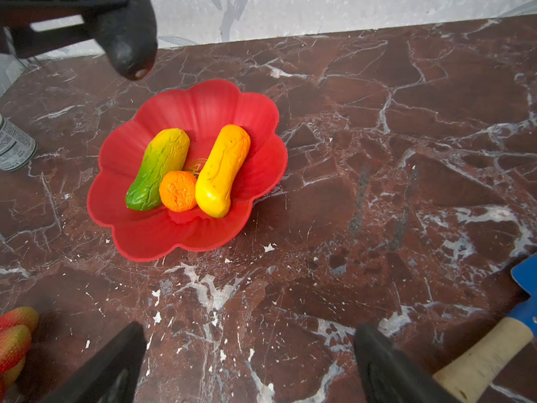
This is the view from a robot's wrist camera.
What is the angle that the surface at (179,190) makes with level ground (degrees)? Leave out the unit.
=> 37
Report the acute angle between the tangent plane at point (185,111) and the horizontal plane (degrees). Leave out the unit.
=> 51
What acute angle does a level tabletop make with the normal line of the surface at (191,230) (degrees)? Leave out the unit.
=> 48
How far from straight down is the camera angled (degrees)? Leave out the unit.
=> 29
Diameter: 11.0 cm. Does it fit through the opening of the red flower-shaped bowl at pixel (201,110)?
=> Yes
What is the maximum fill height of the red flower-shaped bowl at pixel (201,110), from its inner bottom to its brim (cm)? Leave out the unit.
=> 4.9
